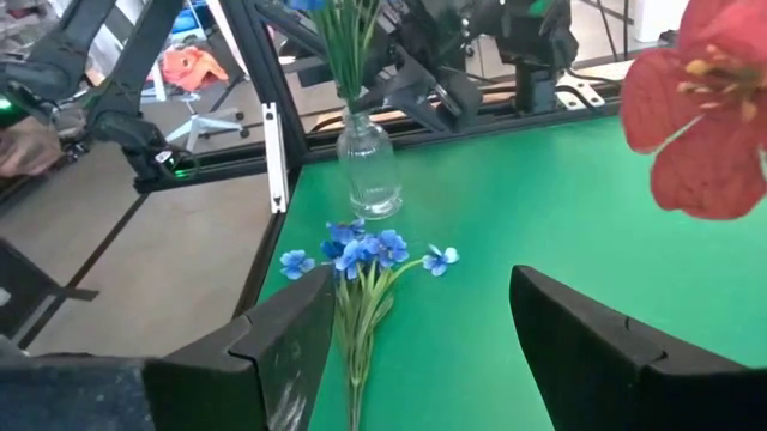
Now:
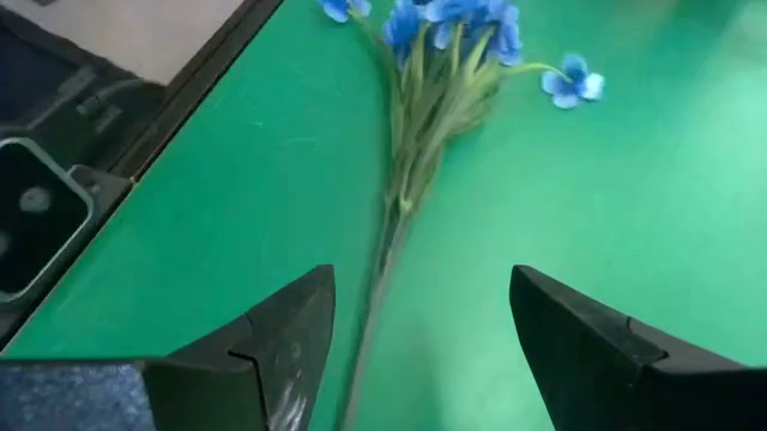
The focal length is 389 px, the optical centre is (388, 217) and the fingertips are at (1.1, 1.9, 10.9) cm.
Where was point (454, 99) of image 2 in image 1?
[365, 306]
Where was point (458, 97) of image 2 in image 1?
[368, 304]
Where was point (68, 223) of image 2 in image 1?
out of view
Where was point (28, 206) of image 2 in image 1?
out of view
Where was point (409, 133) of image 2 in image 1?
[349, 335]
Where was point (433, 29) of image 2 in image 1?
[345, 271]
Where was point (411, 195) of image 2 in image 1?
[358, 374]
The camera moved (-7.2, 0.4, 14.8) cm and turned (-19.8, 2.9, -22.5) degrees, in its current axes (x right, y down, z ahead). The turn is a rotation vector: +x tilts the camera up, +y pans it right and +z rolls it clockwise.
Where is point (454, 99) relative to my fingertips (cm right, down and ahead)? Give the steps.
Same point in image 1: (365, 306)
Lens distortion: small
Without the rotation = (365, 306) rotated by (19.8, -2.9, 22.5) degrees = (340, 154)
Parallax in x = 340 - 454 = -114 px
Pixels from centre = 340 - 388 = -48 px
Depth = (focal length * move right - pixels from centre * move ahead) / parallax = (389 * (-7.2) - (-48) * 14.8) / (-114) = (-2800.8 - (-710.4)) / (-114) = -2090.4 / (-114) = 18.3 cm
Right of the camera = (x - centre x) * depth / focal length = (454 - 388) * 18.3 / 389 = 3.1 cm
Down from the camera = (y - centre y) * depth / focal length = (99 - 217) * 18.3 / 389 = -5.6 cm
From the fingertips = (right, down, depth) - fingertips = (3.1, -5.6, 18.3) - (1.1, 1.9, 10.9) = (2.0, -7.5, 7.4) cm
Is that point where the fingertips would close? no
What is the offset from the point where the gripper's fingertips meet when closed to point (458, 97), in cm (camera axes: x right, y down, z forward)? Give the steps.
Same point in image 1: (368, 304)
Lens distortion: small
Without the rotation = (368, 304) rotated by (19.8, -2.9, 22.5) degrees = (343, 153)
Parallax in x = 343 - 458 = -115 px
Pixels from centre = 343 - 388 = -45 px
Depth = (focal length * move right - pixels from centre * move ahead) / parallax = (389 * (-7.2) - (-45) * 14.8) / (-115) = (-2800.8 - (-666)) / (-115) = -2134.8 / (-115) = 18.6 cm
Right of the camera = (x - centre x) * depth / focal length = (458 - 388) * 18.6 / 389 = 3.3 cm
Down from the camera = (y - centre y) * depth / focal length = (97 - 217) * 18.6 / 389 = -5.7 cm
From the fingertips = (right, down, depth) - fingertips = (3.3, -5.7, 18.6) - (1.1, 1.9, 10.9) = (2.2, -7.6, 7.7) cm
Is that point where the fingertips would close? no
